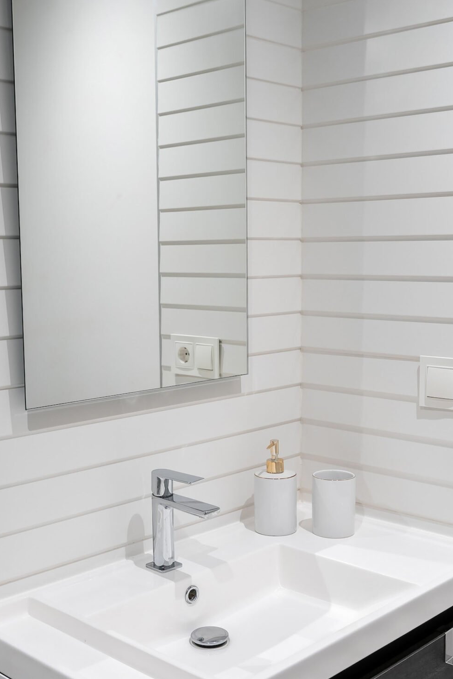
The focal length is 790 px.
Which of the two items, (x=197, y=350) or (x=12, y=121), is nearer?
(x=12, y=121)

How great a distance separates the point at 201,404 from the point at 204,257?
0.30 metres

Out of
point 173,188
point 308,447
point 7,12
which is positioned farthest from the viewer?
point 308,447

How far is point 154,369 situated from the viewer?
4.85ft

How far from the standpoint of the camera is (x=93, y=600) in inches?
51.0

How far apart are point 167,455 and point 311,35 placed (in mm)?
970

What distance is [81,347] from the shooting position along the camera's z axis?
53.3 inches

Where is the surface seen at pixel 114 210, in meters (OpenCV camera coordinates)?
(-0.20, -0.23, 1.39)

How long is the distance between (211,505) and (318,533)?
31cm

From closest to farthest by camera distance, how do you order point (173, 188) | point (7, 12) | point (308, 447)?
point (7, 12)
point (173, 188)
point (308, 447)

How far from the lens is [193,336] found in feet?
5.11

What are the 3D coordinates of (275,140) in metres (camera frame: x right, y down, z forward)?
(0.11, -0.43, 1.72)

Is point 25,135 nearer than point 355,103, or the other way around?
point 25,135

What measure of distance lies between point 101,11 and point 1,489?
0.83 metres

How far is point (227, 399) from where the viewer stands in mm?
1655

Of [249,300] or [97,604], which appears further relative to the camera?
[249,300]

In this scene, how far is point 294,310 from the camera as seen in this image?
5.91 feet

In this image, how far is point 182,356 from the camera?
1536 millimetres

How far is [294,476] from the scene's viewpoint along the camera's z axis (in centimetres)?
160

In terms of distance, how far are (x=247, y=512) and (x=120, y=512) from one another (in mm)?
364

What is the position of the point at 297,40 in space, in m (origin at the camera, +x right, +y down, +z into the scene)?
(0.16, -0.66, 1.76)

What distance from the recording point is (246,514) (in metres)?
1.72

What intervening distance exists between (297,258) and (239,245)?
22cm
